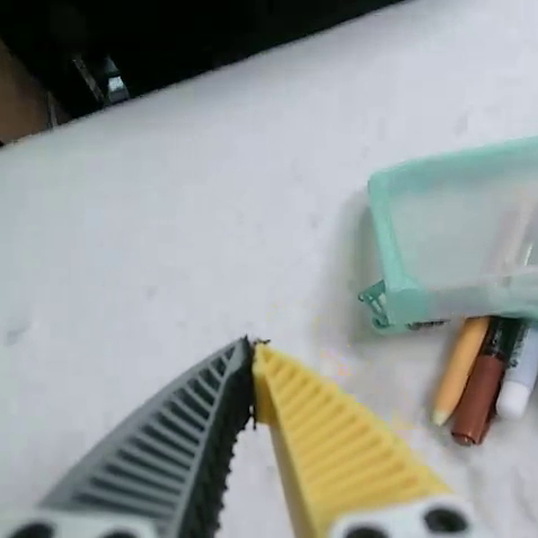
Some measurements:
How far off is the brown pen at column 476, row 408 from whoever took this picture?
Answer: 201 millimetres.
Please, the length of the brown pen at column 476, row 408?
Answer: 58 millimetres.
